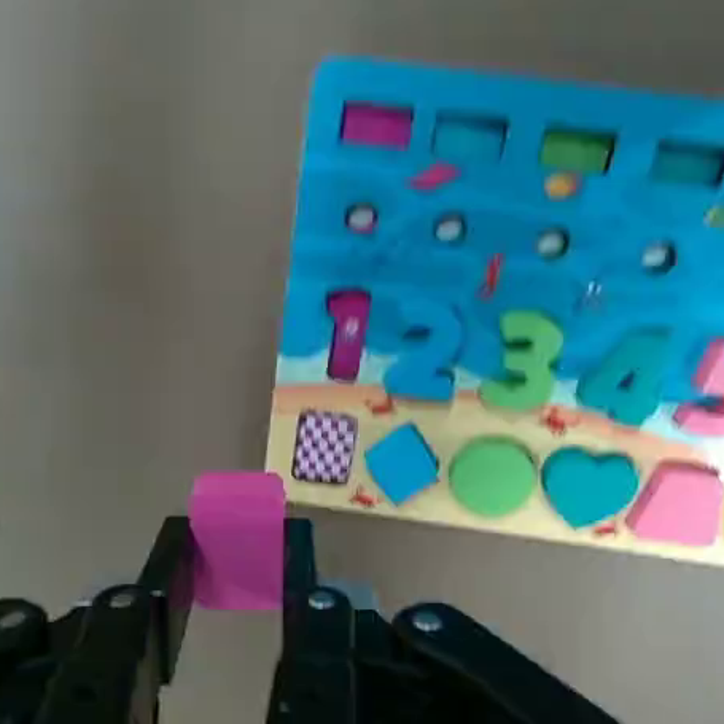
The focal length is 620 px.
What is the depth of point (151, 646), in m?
0.108
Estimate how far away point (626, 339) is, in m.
0.228
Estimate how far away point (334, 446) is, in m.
0.254
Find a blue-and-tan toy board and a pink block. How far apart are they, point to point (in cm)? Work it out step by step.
Blue-and-tan toy board: at (530, 338), depth ~ 22.8 cm
Pink block: at (236, 508), depth ~ 14.5 cm
Difference across the image ~ 11.2 cm
Depth difference = 22.8 - 14.5 = 8.3 cm
Distance = sqrt(difference across the image**2 + depth difference**2) = sqrt(11.2**2 + 8.3**2) = 13.9 cm
